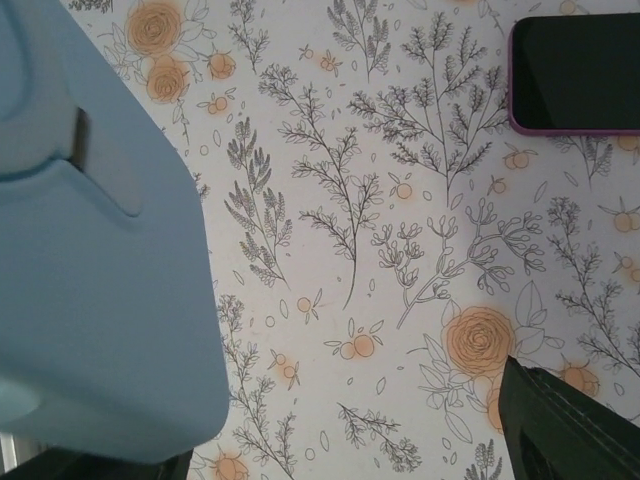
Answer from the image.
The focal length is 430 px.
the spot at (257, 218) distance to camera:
267mm
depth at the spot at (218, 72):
284mm
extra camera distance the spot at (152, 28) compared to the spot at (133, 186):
221mm
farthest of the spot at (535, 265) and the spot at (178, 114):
the spot at (178, 114)
